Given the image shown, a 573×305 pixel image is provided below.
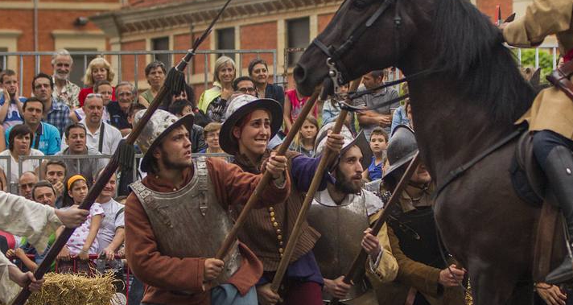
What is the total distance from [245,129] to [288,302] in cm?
104

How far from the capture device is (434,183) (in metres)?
8.88

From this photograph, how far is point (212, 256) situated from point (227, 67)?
26.3ft

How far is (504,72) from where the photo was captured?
8.75 meters

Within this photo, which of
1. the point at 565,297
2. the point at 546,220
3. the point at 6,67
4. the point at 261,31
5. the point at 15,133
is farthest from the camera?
the point at 261,31

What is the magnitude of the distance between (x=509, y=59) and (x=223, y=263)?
6.28 feet

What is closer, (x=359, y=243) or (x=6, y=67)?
(x=359, y=243)

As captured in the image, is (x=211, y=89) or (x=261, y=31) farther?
(x=261, y=31)

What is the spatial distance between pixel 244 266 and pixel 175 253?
1.31 ft

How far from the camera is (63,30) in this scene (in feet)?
185

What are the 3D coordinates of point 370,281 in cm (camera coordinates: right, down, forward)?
(50, 76, 986)

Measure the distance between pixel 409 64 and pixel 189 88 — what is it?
3.96 m

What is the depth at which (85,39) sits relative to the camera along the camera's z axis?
56.4m

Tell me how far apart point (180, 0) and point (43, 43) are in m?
9.45

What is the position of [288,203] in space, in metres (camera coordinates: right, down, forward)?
(0.01, 0.29, 9.63)

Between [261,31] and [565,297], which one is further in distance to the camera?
[261,31]

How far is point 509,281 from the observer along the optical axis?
8477mm

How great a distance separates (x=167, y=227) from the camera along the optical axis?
9352 millimetres

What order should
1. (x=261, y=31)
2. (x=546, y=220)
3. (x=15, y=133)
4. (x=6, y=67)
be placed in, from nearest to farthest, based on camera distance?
(x=546, y=220), (x=15, y=133), (x=6, y=67), (x=261, y=31)

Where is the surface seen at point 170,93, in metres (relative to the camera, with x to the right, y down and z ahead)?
(-0.65, -0.33, 9.31)

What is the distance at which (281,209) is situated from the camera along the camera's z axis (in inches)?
378

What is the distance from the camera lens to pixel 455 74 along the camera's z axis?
342 inches

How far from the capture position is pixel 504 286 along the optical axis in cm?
847
